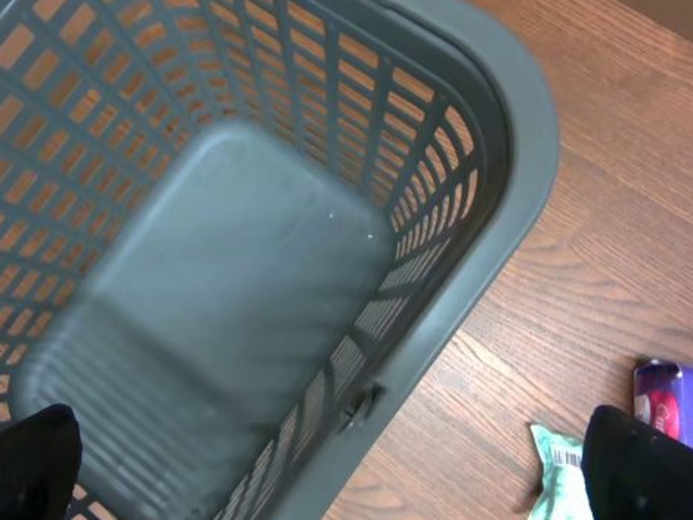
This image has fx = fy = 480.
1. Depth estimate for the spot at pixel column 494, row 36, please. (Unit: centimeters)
That's 21.2 cm.
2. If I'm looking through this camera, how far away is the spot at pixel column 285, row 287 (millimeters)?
Approximately 454 mm.
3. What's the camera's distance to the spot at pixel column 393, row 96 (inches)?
Roughly 11.7 in.
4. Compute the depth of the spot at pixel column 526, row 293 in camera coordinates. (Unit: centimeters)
Roughly 46.9 cm from the viewpoint.
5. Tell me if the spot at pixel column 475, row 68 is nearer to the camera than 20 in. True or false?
True
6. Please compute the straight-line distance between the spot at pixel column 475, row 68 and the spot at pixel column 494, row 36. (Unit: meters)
The distance is about 0.015 m.
